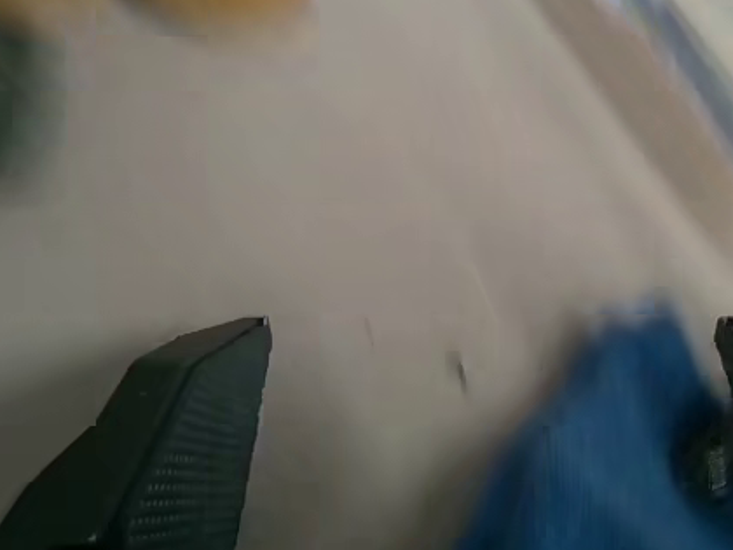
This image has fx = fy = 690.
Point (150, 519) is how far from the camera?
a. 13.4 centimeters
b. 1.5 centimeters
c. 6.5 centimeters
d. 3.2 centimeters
c
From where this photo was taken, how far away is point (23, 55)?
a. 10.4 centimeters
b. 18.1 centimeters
a
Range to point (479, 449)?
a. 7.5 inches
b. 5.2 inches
b
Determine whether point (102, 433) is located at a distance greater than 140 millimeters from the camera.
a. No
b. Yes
a
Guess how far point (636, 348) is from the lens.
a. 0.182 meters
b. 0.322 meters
a
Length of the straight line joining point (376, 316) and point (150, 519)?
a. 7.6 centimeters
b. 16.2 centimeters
a
